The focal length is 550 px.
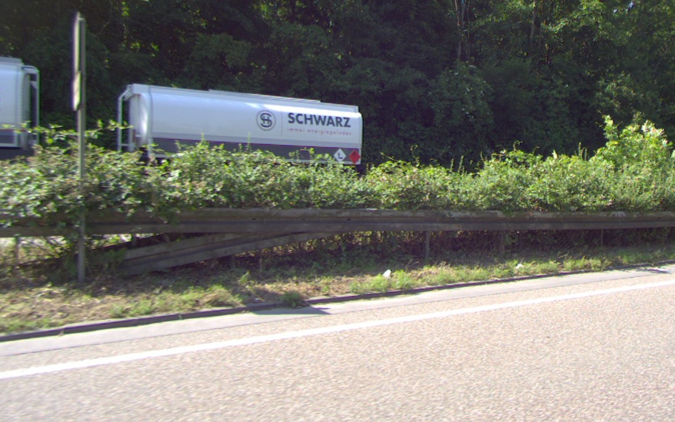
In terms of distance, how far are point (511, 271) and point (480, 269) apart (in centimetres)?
58

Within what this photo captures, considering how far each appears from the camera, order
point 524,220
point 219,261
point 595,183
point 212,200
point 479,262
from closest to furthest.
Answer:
point 212,200 → point 219,261 → point 479,262 → point 524,220 → point 595,183

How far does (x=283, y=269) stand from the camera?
709 cm

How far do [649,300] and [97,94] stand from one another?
12902 mm

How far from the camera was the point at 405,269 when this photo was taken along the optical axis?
7.43 meters

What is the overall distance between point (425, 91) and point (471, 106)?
2.73 meters

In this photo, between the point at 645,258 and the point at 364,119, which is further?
the point at 364,119

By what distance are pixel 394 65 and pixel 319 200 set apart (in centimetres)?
2045

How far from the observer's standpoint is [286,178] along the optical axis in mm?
7481

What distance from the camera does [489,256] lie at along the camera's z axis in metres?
8.32

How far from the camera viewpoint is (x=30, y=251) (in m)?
6.86

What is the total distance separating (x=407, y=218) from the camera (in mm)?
8066

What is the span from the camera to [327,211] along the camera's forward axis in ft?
24.7

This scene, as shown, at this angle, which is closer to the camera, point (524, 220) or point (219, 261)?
point (219, 261)

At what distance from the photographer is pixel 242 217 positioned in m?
7.13

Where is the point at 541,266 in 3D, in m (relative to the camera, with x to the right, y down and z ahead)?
(3.07, 0.80, 8.08)

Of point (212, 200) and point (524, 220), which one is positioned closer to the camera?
point (212, 200)

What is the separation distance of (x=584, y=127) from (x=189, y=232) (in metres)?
31.5

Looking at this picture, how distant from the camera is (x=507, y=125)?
29.5m

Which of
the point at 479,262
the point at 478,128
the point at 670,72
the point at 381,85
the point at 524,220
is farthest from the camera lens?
the point at 670,72

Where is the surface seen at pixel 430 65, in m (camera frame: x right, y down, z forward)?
(5.00, -7.54, 28.79)

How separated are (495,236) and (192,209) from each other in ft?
15.6

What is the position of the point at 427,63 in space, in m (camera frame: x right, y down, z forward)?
(4.78, -7.55, 28.49)
